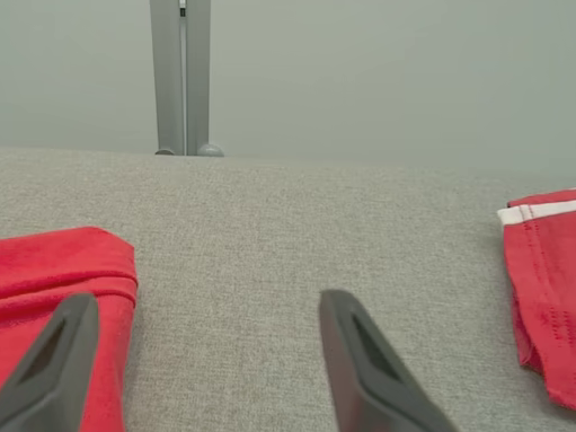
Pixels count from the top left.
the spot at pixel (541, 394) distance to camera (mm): 253
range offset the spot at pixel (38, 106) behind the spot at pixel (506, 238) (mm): 414
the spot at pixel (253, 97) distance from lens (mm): 772
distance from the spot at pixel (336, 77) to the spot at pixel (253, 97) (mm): 110
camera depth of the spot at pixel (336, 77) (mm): 761
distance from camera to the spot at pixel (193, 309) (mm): 272
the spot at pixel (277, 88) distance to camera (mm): 767
